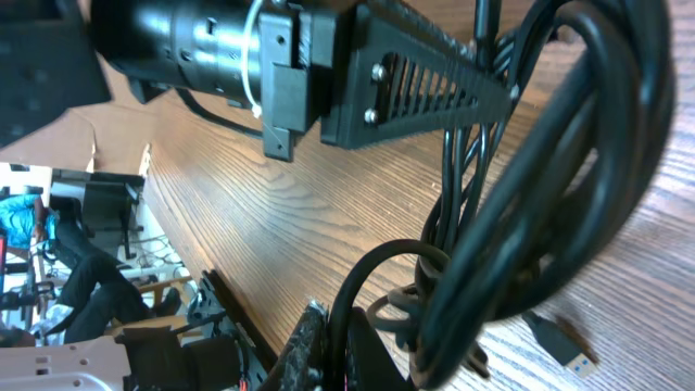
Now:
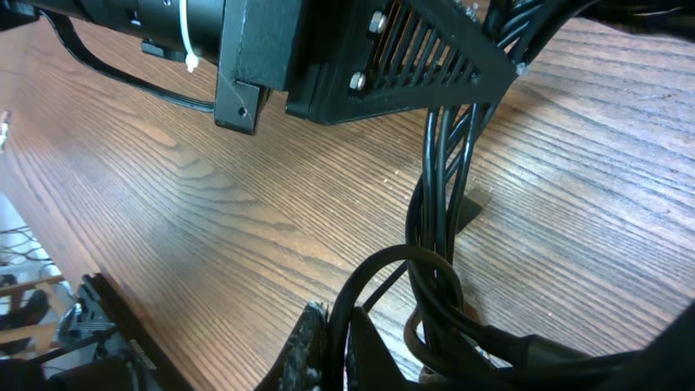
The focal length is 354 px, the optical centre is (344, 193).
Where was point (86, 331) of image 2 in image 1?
[205, 314]
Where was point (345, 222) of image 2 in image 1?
[401, 222]
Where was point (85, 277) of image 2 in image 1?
[203, 272]
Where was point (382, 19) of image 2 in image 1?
[381, 69]
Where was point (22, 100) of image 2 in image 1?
[158, 134]
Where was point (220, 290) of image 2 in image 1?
[303, 283]
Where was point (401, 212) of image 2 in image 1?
hidden
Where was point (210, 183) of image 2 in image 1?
[292, 193]
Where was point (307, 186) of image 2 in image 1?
[369, 192]
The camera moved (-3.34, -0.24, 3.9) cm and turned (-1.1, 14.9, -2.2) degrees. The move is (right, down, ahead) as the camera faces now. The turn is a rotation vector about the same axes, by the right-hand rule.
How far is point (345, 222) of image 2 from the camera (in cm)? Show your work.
Same point in image 1: (401, 222)
Lens distortion: small
With the camera's turn undone = (401, 222) rotated by (1.1, -14.9, 2.2) degrees = (307, 215)
Disparity in x = 307 − 345 = -38 px
Pixels from centre = 307 − 344 = -37 px
Depth = (focal length × move right − pixels from centre × move ahead) / disparity = (354 × (-3.34) − (-37) × 3.9) / (-38) = (-1182.36 − (-144.3)) / (-38) = -1038.06 / (-38) = 27.3 cm
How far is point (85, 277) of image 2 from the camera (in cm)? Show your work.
Same point in image 1: (203, 272)
Lens distortion: small
With the camera's turn undone = (203, 272) rotated by (1.1, -14.9, 2.2) degrees = (78, 269)
Disparity in y = 269 − 277 = -8 px, too small to triangulate
Depth by eye ≈ 42.9 cm
